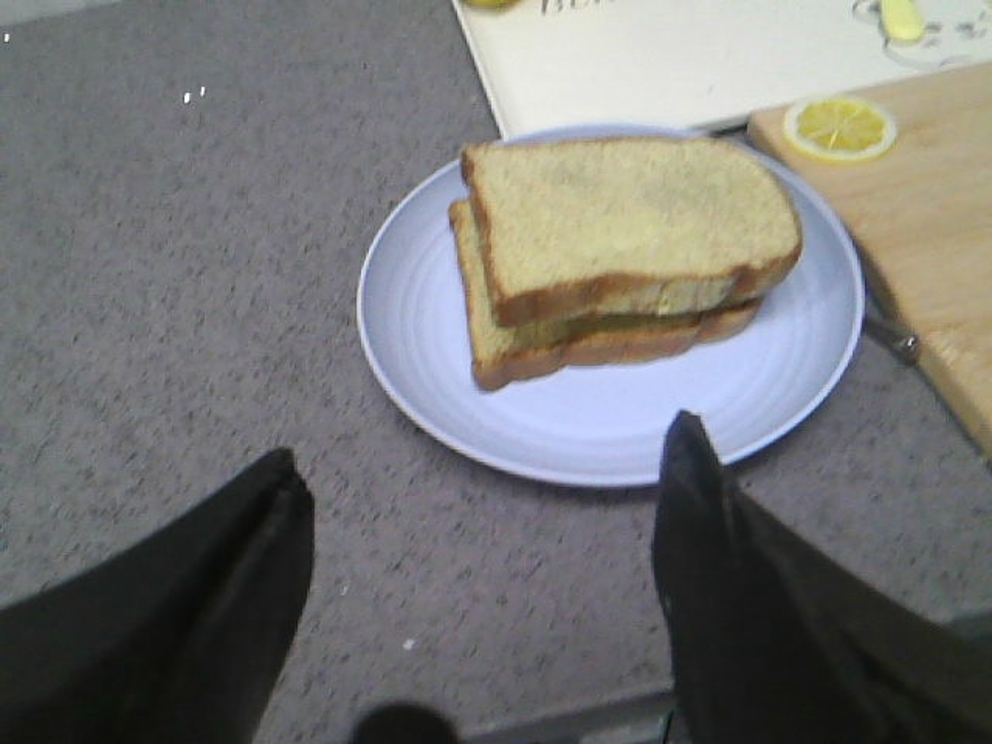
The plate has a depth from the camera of 33.1 cm.
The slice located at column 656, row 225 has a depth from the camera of 32.7 cm.
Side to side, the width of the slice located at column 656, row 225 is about 13.8 cm.
